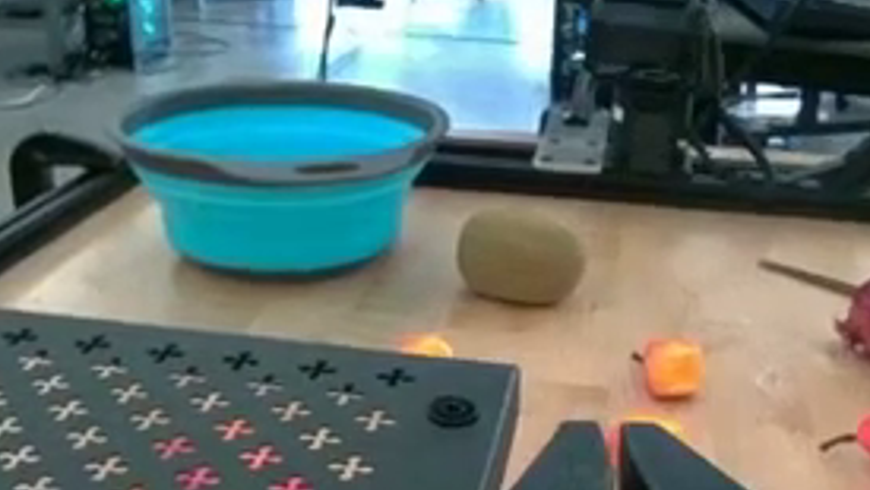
1. Would recording the width of the brown-green oval fruit at <520, 254> in place of the width of the blue bowl at <273, 162> overestimate or underestimate the true width of the blue bowl at <273, 162>?
underestimate
2. Suppose the robot's fingers can barely span the brown-green oval fruit at <520, 254>. Would they span the blue bowl at <273, 162>?
no
